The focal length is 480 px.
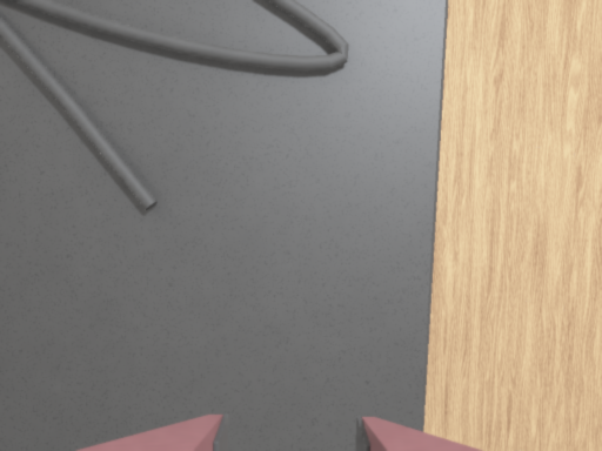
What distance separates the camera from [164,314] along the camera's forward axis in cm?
23.6

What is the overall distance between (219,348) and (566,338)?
2.743ft

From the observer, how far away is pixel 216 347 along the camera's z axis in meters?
0.236

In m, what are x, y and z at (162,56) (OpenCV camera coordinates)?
(-0.066, -0.080, 0.230)

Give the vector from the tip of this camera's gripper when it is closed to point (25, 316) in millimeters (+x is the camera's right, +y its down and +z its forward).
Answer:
(-132, -7, 121)

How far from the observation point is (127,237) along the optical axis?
234 millimetres

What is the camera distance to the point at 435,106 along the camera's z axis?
23.1cm

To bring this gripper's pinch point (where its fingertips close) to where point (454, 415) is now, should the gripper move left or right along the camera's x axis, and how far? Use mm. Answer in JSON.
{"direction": "right", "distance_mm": 281}

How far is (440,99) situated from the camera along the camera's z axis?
0.231 m

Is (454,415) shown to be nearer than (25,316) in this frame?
No

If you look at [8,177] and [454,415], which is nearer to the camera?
[8,177]

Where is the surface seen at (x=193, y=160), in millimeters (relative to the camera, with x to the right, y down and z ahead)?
(-52, -31, 232)

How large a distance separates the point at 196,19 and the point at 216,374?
0.171 metres

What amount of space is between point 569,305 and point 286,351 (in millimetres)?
808

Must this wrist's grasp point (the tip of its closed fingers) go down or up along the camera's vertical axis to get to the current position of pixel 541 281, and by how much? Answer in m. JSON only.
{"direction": "down", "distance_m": 0.049}

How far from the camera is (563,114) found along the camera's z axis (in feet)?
2.816

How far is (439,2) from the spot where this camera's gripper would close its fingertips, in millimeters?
206

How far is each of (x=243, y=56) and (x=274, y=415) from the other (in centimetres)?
17.2

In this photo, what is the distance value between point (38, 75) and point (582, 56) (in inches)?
35.87

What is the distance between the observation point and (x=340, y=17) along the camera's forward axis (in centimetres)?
23.0

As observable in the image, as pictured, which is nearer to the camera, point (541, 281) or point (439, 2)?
point (439, 2)

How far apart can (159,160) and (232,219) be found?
0.147 feet

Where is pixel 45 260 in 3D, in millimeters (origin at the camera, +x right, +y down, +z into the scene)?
(-124, 17, 234)

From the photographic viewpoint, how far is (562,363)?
34.56 inches

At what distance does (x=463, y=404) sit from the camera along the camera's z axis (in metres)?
0.881
